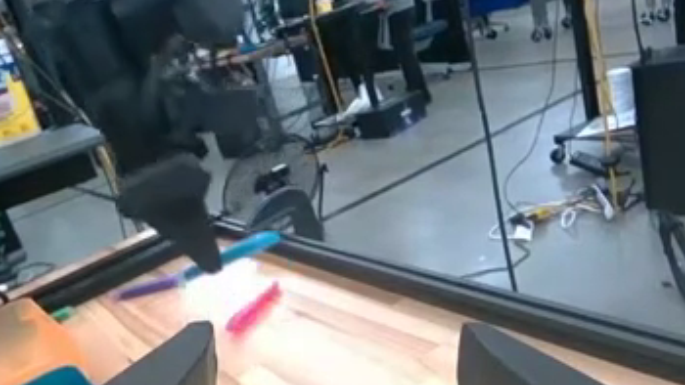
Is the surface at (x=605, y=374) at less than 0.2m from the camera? No
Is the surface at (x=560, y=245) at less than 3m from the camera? Yes
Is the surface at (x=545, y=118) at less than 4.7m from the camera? Yes
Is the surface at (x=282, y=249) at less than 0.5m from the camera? No
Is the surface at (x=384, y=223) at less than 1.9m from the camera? No
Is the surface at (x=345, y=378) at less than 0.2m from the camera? No
